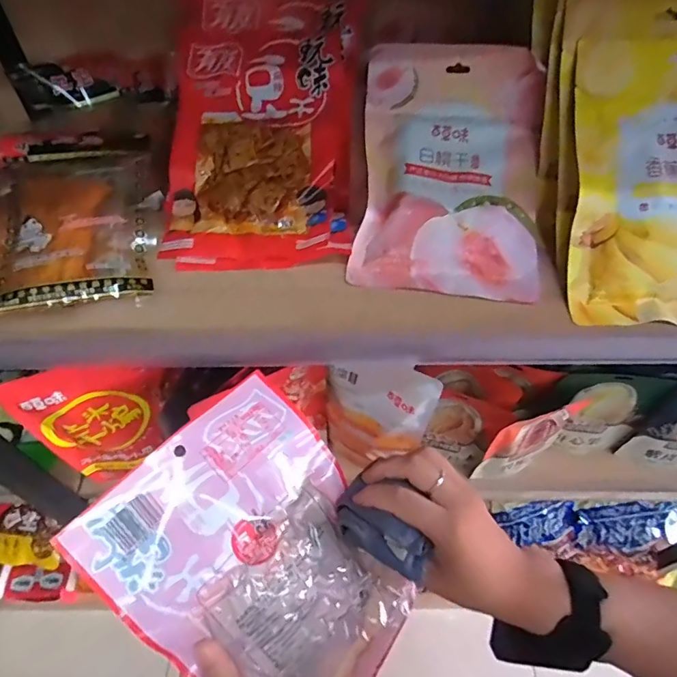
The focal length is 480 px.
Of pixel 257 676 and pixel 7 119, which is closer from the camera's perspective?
pixel 257 676

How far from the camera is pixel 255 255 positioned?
1.461 ft

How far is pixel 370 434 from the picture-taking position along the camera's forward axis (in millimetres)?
599

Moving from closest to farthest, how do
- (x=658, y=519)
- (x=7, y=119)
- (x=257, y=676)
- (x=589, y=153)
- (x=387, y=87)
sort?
(x=257, y=676), (x=589, y=153), (x=387, y=87), (x=7, y=119), (x=658, y=519)

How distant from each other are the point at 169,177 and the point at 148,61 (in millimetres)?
163

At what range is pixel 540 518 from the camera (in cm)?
89.7

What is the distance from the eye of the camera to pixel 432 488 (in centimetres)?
34.5

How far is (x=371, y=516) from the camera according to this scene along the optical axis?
0.336 metres

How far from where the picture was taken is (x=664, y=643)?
0.333 m

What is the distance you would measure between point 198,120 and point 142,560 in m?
0.409

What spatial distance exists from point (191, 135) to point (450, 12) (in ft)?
1.081

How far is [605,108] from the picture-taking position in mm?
400

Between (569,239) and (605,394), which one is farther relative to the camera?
(605,394)

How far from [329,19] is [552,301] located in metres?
0.350

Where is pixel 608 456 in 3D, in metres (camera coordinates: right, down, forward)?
(0.380, 0.167, 0.680)

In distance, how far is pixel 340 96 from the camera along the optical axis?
1.586ft

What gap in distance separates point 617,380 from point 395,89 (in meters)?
0.413

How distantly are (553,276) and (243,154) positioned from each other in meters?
0.313

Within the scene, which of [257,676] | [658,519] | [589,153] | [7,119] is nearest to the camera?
[257,676]

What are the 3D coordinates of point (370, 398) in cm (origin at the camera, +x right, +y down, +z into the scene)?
(3.7, 7.0, 55.6)

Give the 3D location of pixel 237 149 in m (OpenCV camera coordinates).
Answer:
(-0.099, -0.186, 0.474)

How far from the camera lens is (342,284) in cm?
42.9

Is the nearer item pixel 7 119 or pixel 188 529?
pixel 188 529
